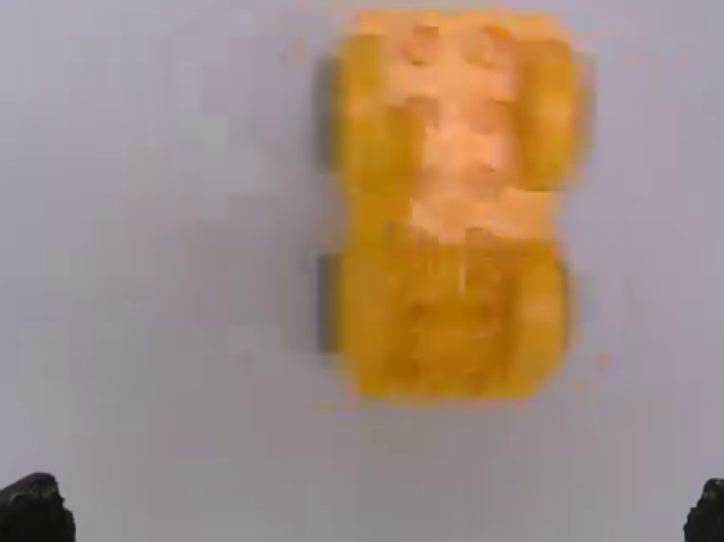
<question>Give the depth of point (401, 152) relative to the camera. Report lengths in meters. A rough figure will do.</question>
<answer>Roughly 0.15 m.</answer>
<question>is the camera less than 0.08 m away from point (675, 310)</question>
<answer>no</answer>
